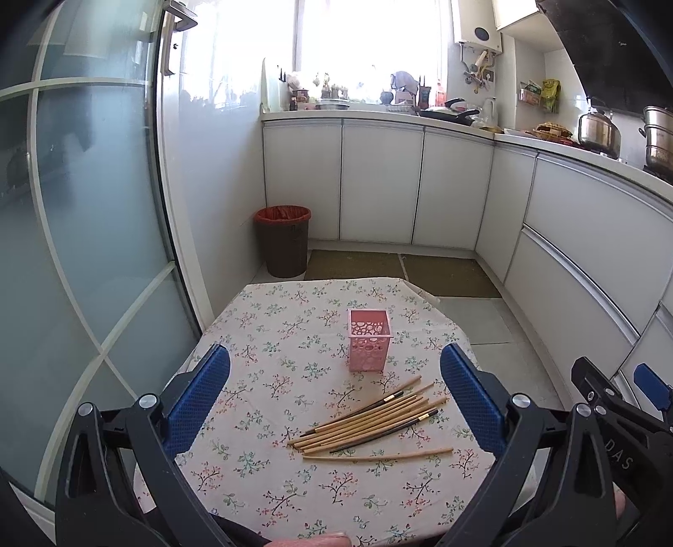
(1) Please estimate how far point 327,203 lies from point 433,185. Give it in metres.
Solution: 0.565 m
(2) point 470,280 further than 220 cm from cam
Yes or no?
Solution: no
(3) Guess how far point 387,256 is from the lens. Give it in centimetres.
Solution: 143.8 cm
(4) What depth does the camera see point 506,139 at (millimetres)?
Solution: 908 mm
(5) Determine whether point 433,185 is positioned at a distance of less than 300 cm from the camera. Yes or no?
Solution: yes
